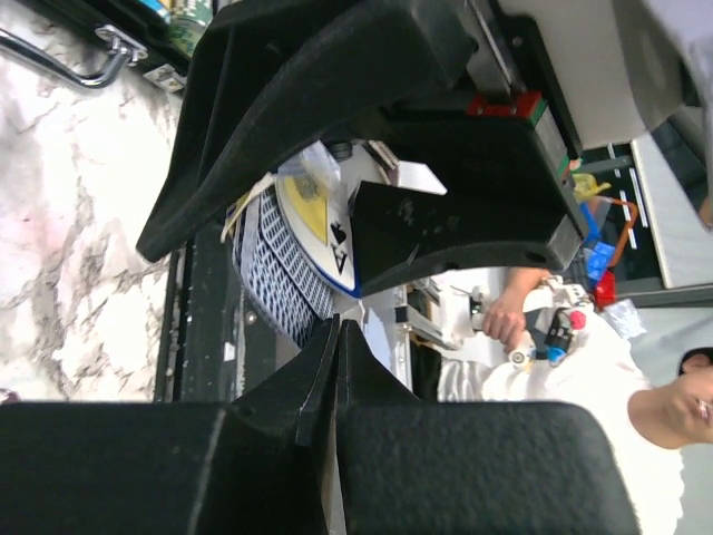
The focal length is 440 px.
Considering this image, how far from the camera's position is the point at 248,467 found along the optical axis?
1.64 inches

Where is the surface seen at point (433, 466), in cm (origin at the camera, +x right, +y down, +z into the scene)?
(0.5, 1.4, 3.1)

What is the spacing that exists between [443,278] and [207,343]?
0.830 m

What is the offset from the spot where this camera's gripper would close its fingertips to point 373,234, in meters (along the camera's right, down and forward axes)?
(0.012, -0.034, 0.030)

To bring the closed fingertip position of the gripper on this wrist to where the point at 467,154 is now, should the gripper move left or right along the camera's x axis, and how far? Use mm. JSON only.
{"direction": "right", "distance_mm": 40}

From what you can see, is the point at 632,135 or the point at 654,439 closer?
the point at 632,135

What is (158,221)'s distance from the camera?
0.142 metres

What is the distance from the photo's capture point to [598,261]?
82.56 inches

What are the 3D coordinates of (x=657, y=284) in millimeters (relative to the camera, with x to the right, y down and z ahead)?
(1555, 62, 2257)

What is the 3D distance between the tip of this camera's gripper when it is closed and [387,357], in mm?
622

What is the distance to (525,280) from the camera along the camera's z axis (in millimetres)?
1085

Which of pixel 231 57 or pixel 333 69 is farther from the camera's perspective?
pixel 231 57

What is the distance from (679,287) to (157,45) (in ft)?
8.591

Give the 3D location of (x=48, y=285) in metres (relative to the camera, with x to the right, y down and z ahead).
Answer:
(-0.187, 0.008, 0.259)

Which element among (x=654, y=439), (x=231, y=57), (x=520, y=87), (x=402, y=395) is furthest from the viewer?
(x=654, y=439)

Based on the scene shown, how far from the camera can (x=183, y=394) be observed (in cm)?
34.4

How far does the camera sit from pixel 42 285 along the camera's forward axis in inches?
10.09

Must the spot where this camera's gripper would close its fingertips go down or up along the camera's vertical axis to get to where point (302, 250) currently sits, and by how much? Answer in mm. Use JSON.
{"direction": "up", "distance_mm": 26}

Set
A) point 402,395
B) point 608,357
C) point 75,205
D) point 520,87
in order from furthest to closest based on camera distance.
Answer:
1. point 608,357
2. point 75,205
3. point 520,87
4. point 402,395

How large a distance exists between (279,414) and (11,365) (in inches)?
9.52

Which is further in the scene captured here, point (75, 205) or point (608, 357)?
point (608, 357)

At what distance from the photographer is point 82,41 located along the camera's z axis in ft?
0.997

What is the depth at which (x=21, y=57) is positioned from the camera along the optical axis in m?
0.261

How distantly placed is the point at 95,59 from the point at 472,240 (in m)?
0.314

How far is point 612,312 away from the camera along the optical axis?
1.908 m

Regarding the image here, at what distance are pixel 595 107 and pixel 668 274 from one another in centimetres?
264.6

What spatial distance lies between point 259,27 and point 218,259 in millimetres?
308
